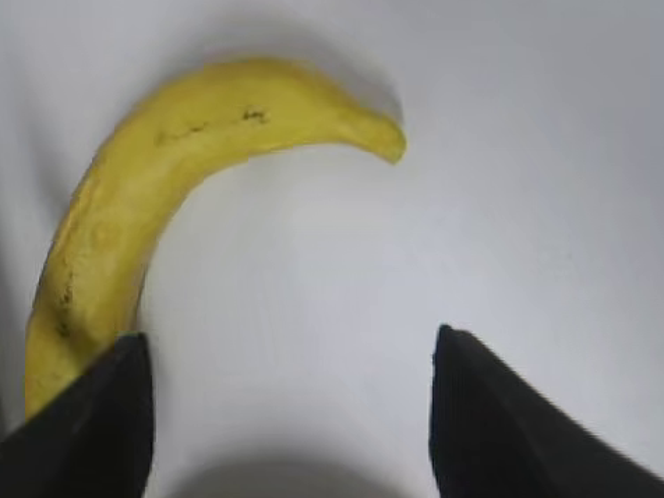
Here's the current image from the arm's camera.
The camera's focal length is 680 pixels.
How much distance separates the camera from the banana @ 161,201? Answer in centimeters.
I'd say 22.6 cm.
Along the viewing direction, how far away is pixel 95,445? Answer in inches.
Its depth is about 3.5 in.
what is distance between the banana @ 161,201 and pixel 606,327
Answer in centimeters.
I get 15.9 cm.
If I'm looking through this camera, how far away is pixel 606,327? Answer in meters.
The depth is 0.245 m.
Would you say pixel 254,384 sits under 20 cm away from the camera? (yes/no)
No.
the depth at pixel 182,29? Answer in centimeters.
It's about 25.4 cm away.
